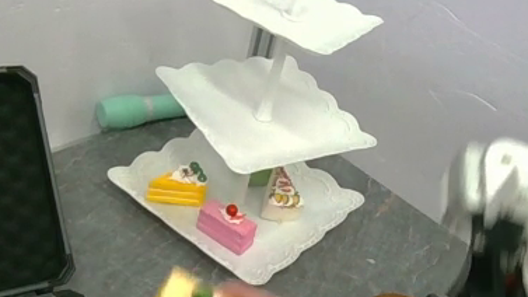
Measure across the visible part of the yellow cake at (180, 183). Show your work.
Real size ≈ 6.4 cm
Edges: (151, 181), (204, 185)
Size in the image = √((204 − 151)² + (185 − 181)²) = 53 px
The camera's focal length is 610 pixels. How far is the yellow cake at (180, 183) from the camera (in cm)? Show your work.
Depth = focal length × real size / size in the image = 610 × 6.4 / 53 = 73.7 cm
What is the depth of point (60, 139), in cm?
81.5
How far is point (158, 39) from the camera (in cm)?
83.9
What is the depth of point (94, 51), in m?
0.77
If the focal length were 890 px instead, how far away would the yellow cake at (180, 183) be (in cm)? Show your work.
Depth = focal length × real size / size in the image = 890 × 6.4 / 53 = 107.5 cm
